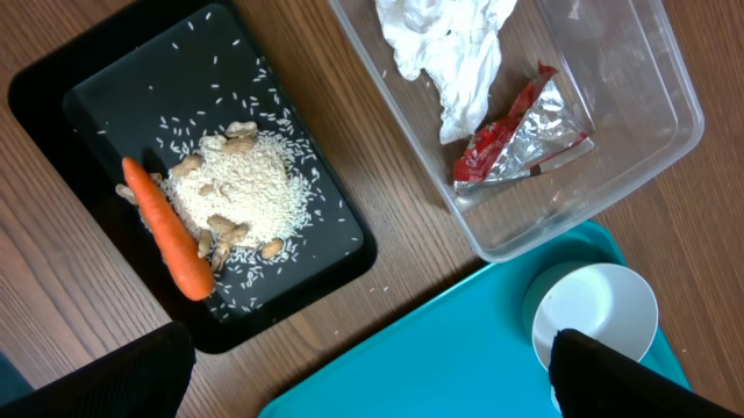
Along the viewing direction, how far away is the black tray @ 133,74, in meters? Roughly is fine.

I'd say 0.31 m.

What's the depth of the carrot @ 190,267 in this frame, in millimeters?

The depth is 324 mm.

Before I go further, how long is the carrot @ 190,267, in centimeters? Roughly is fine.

Estimated 13 cm.

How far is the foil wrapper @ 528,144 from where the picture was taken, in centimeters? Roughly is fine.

Its depth is about 31 cm.

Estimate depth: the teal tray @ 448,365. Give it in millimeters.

Approximately 390 mm.

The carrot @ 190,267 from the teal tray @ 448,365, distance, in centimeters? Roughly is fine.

roughly 27 cm

